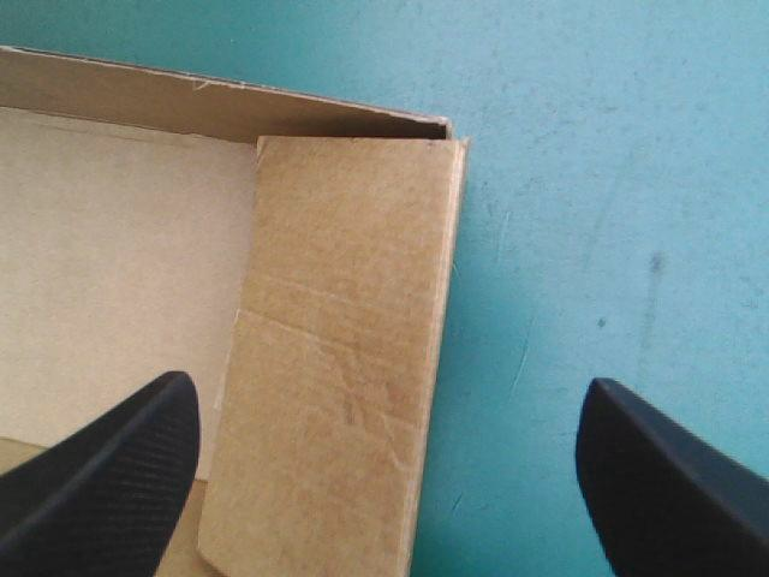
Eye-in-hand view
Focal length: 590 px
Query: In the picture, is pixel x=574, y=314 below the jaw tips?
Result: no
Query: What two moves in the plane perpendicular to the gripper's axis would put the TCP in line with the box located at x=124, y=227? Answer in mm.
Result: 137 mm to the left, 21 mm down
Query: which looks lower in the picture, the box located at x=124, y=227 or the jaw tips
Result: the jaw tips
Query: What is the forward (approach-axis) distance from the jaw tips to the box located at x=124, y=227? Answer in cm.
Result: around 19.5 cm
